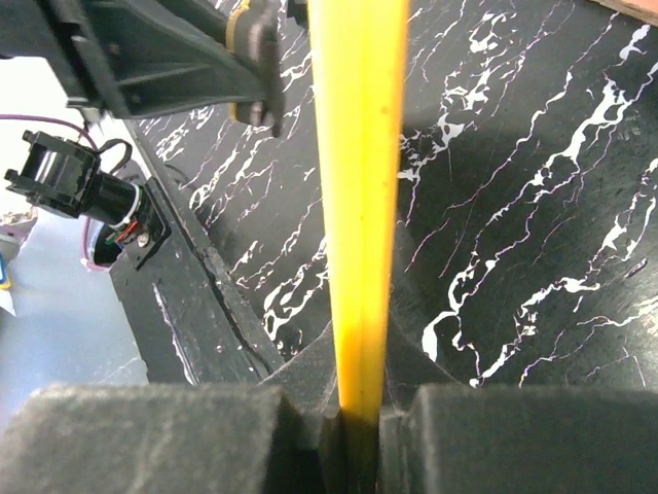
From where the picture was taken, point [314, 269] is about 40.5 cm away.
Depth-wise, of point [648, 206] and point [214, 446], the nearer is point [214, 446].
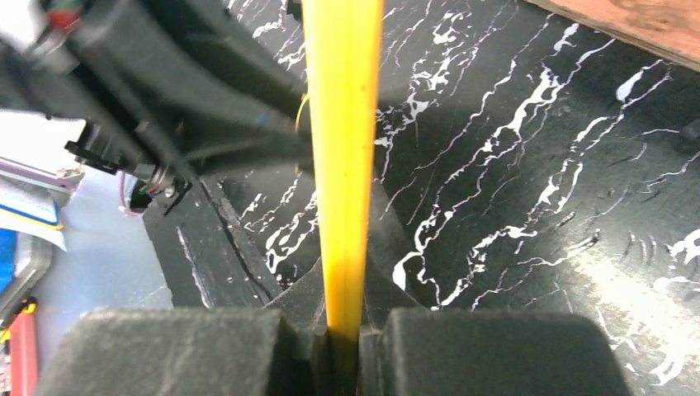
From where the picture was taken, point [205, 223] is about 49.9 cm away.
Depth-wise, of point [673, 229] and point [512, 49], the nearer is point [673, 229].
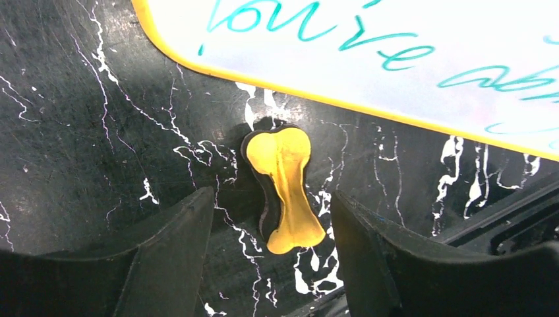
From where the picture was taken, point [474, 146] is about 23.8 cm away.
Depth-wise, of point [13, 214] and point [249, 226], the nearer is point [13, 214].
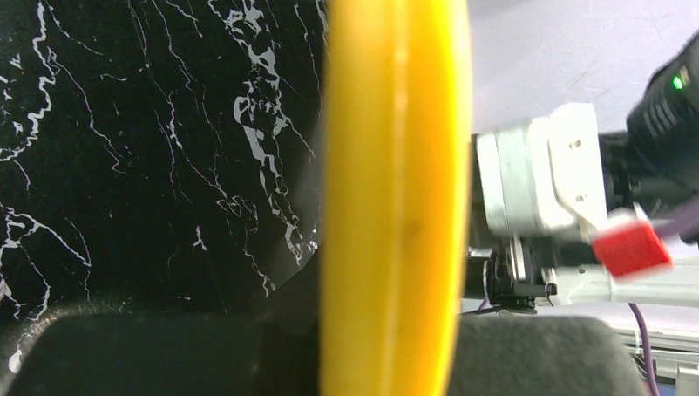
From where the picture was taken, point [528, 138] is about 13.8 cm away.
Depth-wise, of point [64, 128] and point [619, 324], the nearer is point [64, 128].
